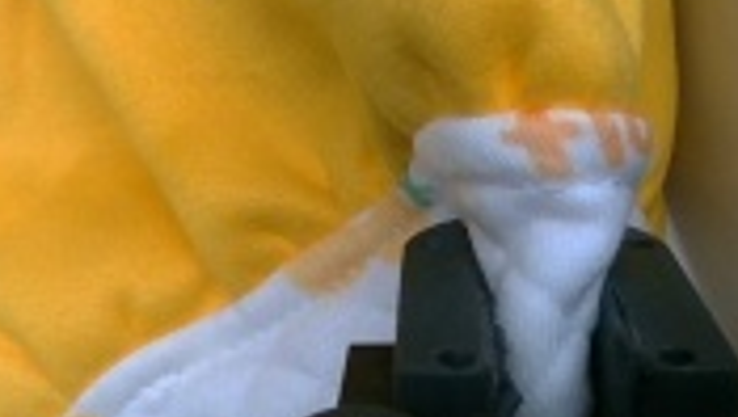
Along the camera's viewing axis, the white quilted cloth at <550, 309> is 8.6 centimetres out.
Measured from the camera, the yellow cloth at <238, 56> is 13.0 centimetres away.
Looking through the camera, point <512, 271> is about 8.8 centimetres away.
Point <689, 153> lies at roughly 13.8 centimetres from the camera.
